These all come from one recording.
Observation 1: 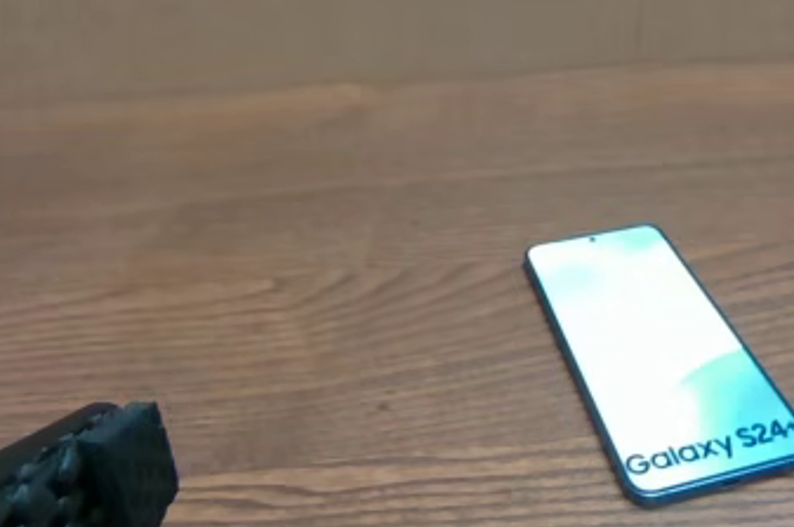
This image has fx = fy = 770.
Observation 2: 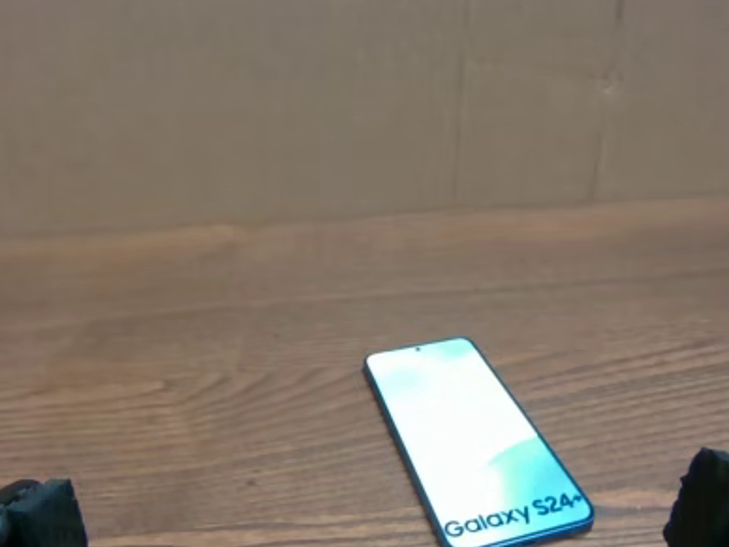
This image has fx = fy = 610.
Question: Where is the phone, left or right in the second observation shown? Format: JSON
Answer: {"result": "right"}

